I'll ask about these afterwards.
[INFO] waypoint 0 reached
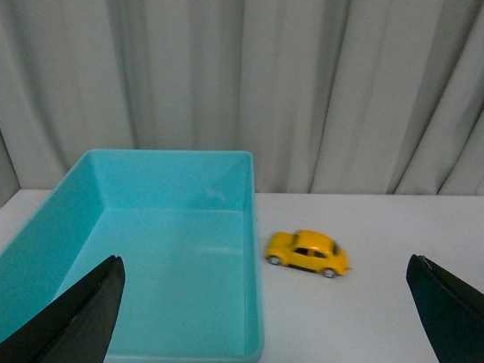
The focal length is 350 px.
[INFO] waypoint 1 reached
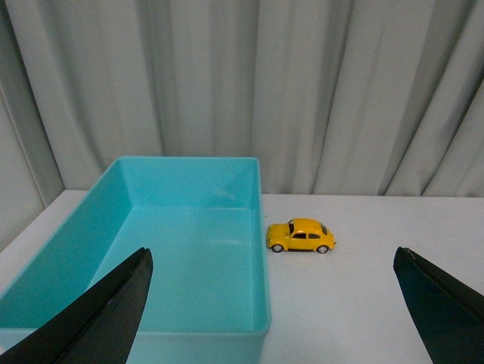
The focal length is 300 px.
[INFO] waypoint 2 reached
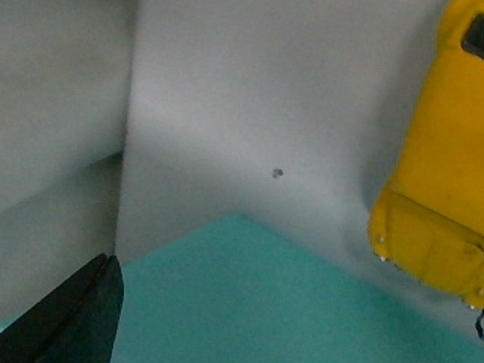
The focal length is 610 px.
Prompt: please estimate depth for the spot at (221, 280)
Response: Looks like 210 millimeters.

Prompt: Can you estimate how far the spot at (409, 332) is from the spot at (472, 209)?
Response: It's about 67 millimeters.

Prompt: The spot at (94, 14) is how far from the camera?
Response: Looks like 247 millimeters.

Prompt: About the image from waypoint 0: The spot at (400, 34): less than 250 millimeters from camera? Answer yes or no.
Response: no

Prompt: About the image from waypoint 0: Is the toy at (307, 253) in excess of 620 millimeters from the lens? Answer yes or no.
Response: no

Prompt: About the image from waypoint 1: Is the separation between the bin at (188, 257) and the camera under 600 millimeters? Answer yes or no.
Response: yes

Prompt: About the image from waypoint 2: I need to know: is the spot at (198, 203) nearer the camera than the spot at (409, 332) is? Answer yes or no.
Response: no

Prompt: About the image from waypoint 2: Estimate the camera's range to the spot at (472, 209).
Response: The depth is 148 millimeters.

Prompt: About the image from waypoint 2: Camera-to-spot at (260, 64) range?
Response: Looks like 215 millimeters.

